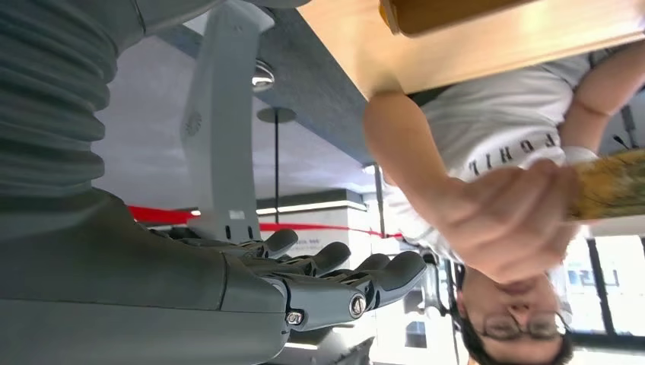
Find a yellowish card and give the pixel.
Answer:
[612, 186]

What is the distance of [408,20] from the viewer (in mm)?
173
